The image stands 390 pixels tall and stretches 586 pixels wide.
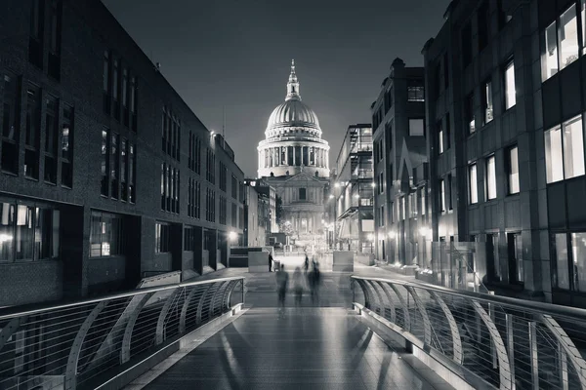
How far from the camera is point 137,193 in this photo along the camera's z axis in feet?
87.7

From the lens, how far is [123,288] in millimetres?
25578

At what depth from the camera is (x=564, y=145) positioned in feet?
54.7

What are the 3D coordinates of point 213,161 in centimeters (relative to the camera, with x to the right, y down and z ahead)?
(-732, -310, 4906)

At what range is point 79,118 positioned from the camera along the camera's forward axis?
19.9 metres

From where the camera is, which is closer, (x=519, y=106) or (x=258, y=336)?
(x=258, y=336)

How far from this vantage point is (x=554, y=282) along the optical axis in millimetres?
17453

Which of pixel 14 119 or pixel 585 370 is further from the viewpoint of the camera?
pixel 14 119

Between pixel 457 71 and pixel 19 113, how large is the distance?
2163 centimetres

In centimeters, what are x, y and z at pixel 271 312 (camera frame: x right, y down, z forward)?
(-74, 398, 1806)

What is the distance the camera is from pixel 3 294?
51.4ft

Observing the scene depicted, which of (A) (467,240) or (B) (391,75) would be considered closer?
(A) (467,240)

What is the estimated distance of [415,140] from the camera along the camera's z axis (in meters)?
43.6

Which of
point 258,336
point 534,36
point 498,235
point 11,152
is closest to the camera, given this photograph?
point 258,336

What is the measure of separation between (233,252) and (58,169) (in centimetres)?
4139

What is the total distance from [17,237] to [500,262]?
60.7ft

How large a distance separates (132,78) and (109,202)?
7.09 metres

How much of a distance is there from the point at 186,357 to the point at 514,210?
15.7 meters

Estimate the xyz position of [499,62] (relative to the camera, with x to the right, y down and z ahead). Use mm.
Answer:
(8656, -5546, 22359)

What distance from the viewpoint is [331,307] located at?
20.6 metres

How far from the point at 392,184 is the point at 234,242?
23.2 metres

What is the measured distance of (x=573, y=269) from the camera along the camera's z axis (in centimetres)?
1605

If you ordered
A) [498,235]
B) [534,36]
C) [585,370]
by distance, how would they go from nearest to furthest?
1. [585,370]
2. [534,36]
3. [498,235]
